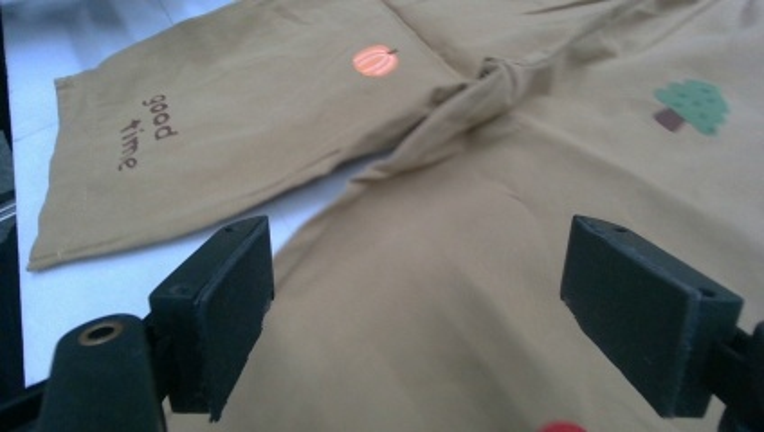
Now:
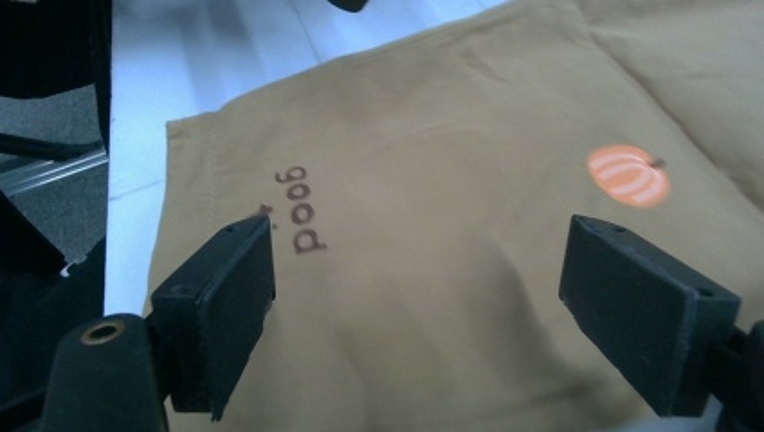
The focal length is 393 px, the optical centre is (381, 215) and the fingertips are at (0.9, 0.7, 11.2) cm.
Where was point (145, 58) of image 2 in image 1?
[34, 49]
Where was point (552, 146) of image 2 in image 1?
[332, 55]
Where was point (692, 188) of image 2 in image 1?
[415, 62]
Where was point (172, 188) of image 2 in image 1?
[63, 122]
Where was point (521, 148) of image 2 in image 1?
[313, 59]
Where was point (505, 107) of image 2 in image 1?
[305, 38]
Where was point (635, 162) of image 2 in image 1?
[380, 53]
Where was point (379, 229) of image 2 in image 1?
[215, 118]
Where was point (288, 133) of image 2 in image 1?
[151, 74]
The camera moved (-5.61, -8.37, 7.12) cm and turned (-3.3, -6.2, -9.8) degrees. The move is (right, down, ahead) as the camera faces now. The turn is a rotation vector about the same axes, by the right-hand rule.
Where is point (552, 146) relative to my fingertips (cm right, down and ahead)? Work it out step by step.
Match in image 1: (332, 55)
Lens distortion: small
Corrected for the turn = (332, 55) rotated by (3.3, 6.2, 9.8) degrees = (404, 26)
Shift in x = 404 − 552 = -148 px
Pixels from centre = 404 − 381 = 23 px
Depth = (focal length × move right − pixels from centre × move ahead) ÷ shift = (393 × (-5.61) − 23 × 7.12) ÷ (-148) = (-2204.73 − 163.76) ÷ (-148) = -2368.49 ÷ (-148) = 16.0 cm
Right of the camera = (x − centre x) × depth ÷ focal length = (552 − 381) × 16.0 ÷ 393 = 7.0 cm
Down from the camera = (y − centre y) × depth ÷ focal length = (146 − 215) × 16.0 ÷ 393 = -2.8 cm
From the fingertips = (right, down, depth) − fingertips = (7.0, -2.8, 16.0) − (0.9, 0.7, 11.2) = (6.1, -3.5, 4.8) cm
Is that point where the fingertips would close? no
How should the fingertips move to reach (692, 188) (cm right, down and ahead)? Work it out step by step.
Match in image 1: (415, 62)
Lens distortion: small
Corrected for the turn = (415, 62) rotated by (3.3, 6.2, 9.8) degrees = (488, 44)
Shift in x = 488 − 692 = -204 px
Pixels from centre = 488 − 381 = 107 px
Depth = (focal length × move right − pixels from centre × move ahead) ÷ shift = (393 × (-5.61) − 107 × 7.12) ÷ (-204) = (-2204.73 − 761.84) ÷ (-204) = -2966.57 ÷ (-204) = 14.5 cm
Right of the camera = (x − centre x) × depth ÷ focal length = (692 − 381) × 14.5 ÷ 393 = 11.5 cm
Down from the camera = (y − centre y) × depth ÷ focal length = (188 − 215) × 14.5 ÷ 393 = -1.0 cm
From the fingertips = (right, down, depth) − fingertips = (11.5, -1.0, 14.5) − (0.9, 0.7, 11.2) = (10.6, -1.7, 3.3) cm
Is that point where the fingertips would close? no
